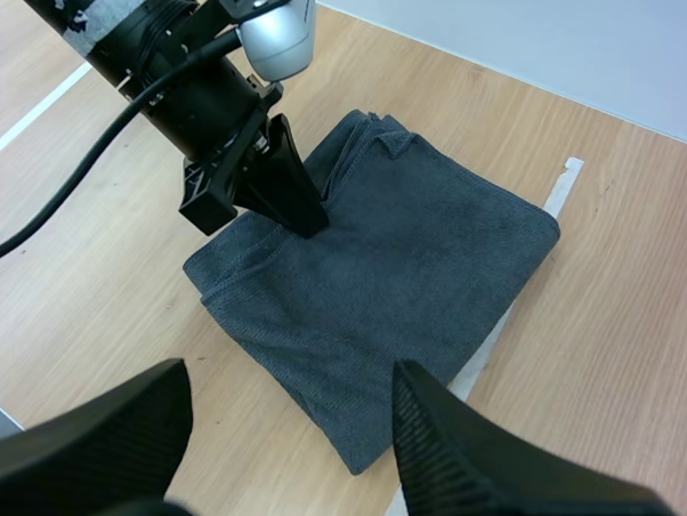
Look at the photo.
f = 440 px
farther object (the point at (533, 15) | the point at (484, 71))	the point at (484, 71)
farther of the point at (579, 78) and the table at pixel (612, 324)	the point at (579, 78)
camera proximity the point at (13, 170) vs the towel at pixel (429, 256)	the towel at pixel (429, 256)
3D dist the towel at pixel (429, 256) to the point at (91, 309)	25.1 cm
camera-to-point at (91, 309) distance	32.6 cm
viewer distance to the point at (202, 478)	27.5 cm
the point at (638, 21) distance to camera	30.3 cm
